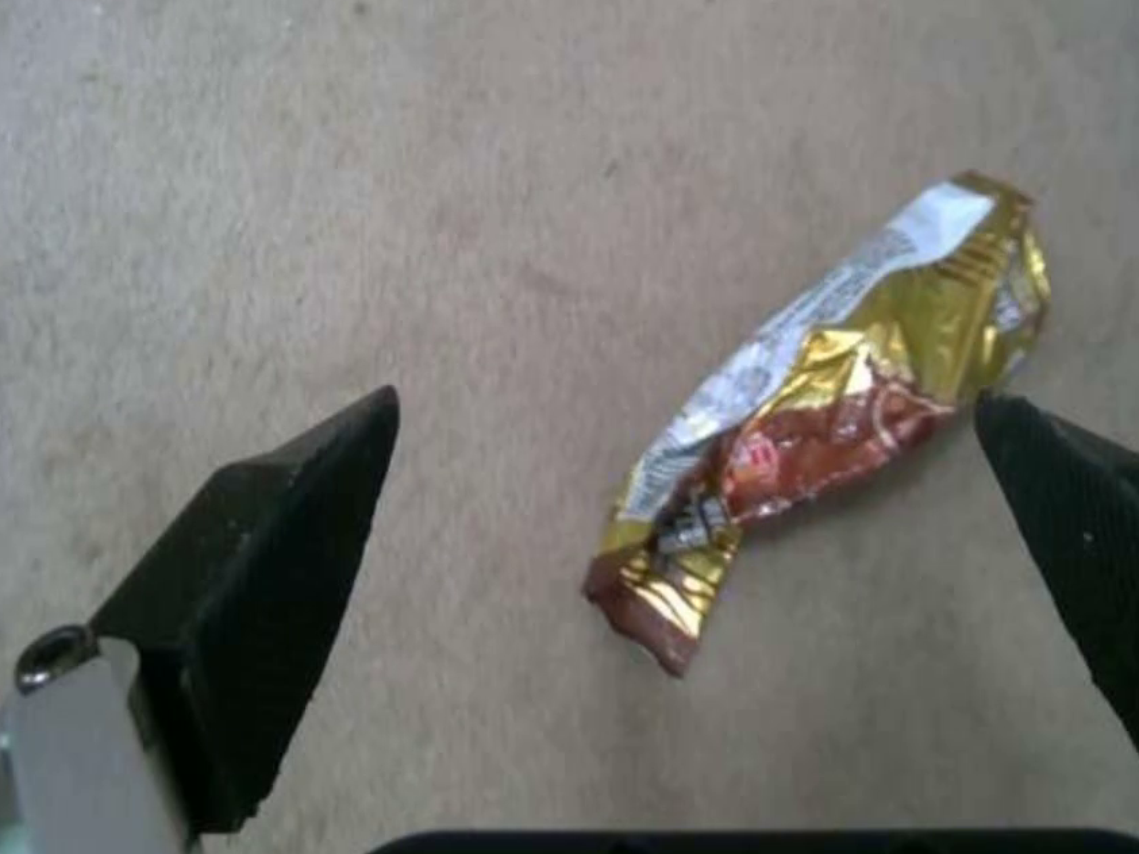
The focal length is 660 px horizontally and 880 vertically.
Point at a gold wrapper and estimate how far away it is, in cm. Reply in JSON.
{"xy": [826, 415], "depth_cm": 24.9}
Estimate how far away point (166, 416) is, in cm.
25.9
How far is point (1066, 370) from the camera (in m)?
0.28
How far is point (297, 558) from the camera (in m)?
0.09
